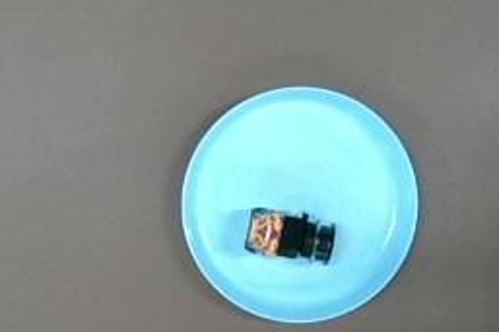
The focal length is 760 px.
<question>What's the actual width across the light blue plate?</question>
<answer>0.186 meters</answer>
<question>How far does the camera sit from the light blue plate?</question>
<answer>0.606 meters</answer>
